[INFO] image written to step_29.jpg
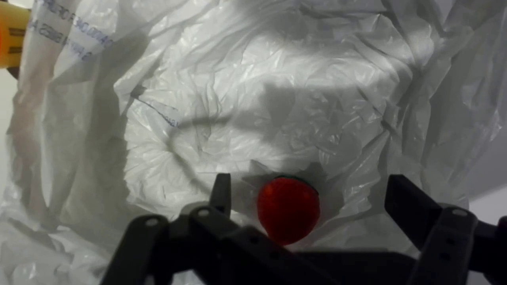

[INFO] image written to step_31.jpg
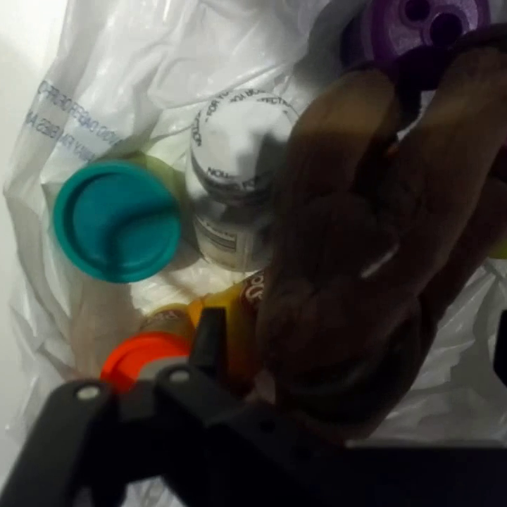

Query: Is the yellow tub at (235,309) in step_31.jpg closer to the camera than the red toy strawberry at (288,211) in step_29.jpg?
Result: nope
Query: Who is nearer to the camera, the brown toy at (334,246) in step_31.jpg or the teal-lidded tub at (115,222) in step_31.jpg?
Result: brown toy
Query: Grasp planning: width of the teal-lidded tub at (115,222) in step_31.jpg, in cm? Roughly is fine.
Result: 5
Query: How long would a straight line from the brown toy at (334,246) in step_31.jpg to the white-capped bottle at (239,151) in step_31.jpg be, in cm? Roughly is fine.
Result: 7
